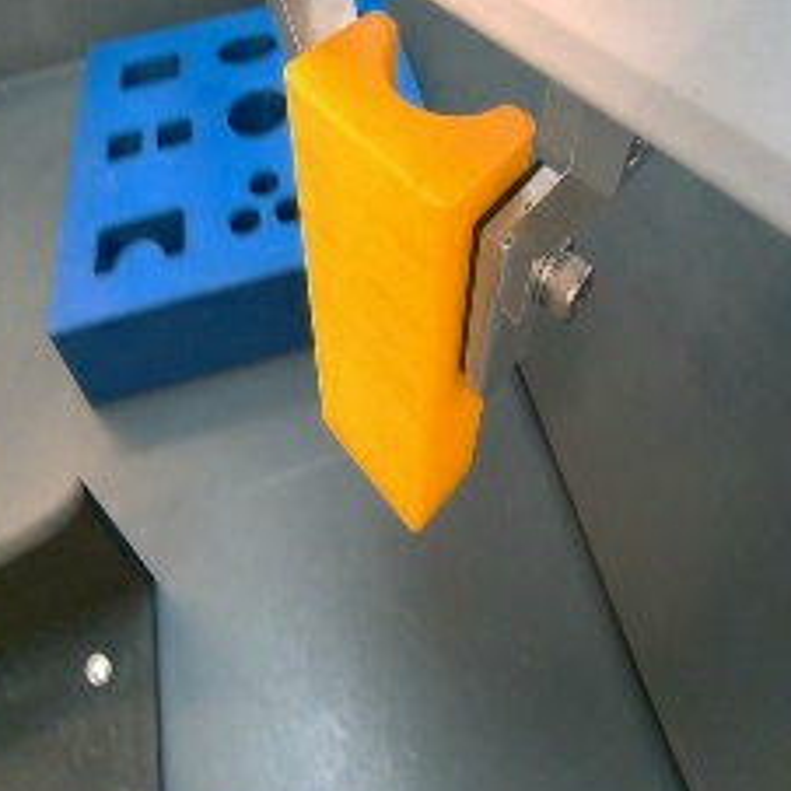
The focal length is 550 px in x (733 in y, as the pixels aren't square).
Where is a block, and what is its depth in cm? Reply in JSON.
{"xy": [134, 246], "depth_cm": 30.8}
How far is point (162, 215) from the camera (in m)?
0.322
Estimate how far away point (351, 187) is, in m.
0.121
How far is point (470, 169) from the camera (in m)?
0.105
